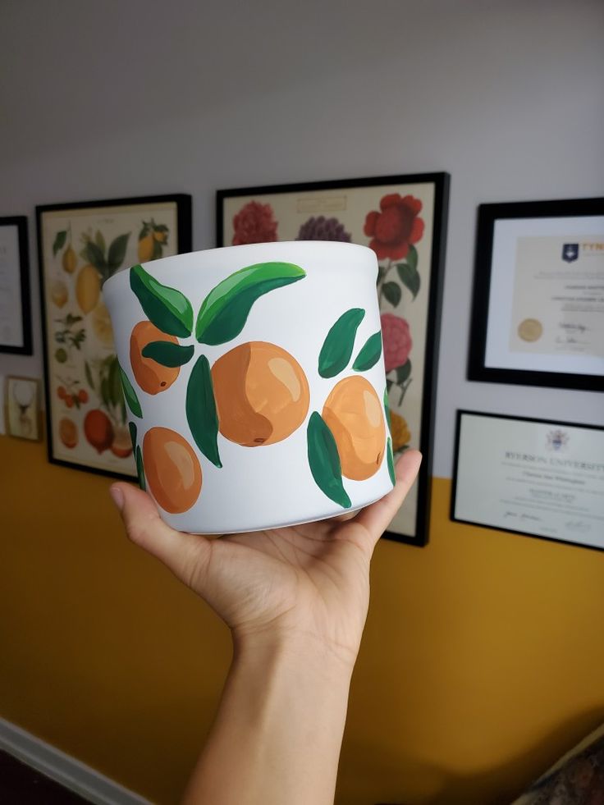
> Estimate the black picture frame at (432, 304)'s real width, not how big it looks in the image. [meters] Digits only.
0.44
> The black picture frame at (432, 304) — how long is it (meters)? Digits only.
0.72
